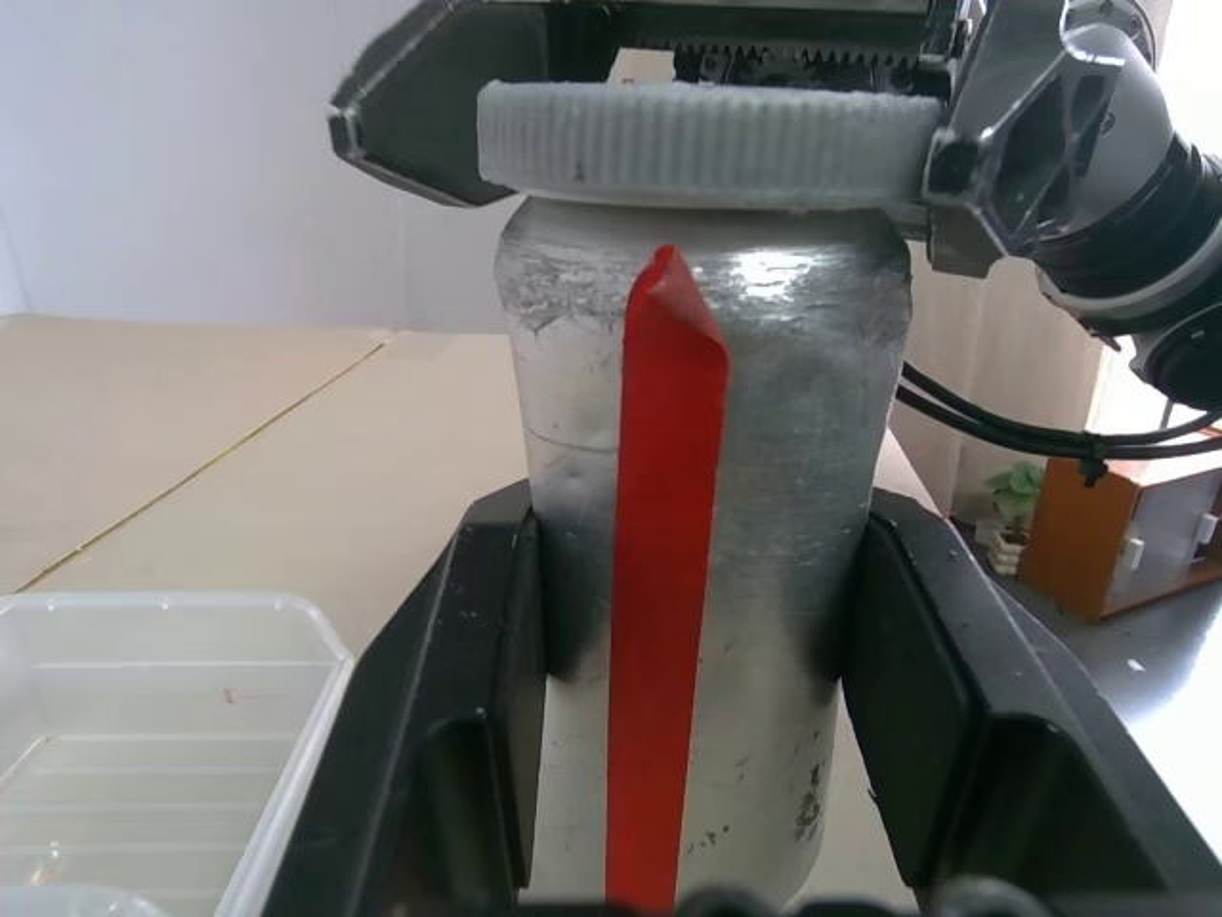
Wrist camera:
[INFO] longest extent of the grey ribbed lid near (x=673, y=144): 4 centimetres
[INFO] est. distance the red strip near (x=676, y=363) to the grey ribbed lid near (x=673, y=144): 2 centimetres
